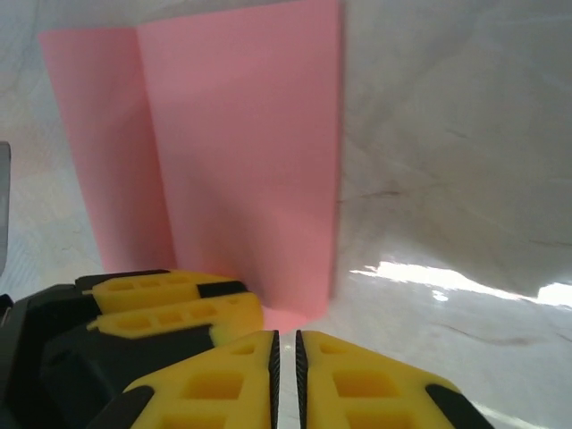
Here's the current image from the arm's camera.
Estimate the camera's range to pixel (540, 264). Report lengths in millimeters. It's roughly 88 millimeters from the lens.
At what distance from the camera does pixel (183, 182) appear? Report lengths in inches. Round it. It's 6 inches away.
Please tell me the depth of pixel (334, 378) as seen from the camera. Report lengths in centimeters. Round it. It's 7 centimeters away.
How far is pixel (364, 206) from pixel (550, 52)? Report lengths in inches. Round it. Roughly 2 inches.
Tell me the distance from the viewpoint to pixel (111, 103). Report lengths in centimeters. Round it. It's 17 centimeters away.
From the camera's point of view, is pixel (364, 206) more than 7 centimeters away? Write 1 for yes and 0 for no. 1
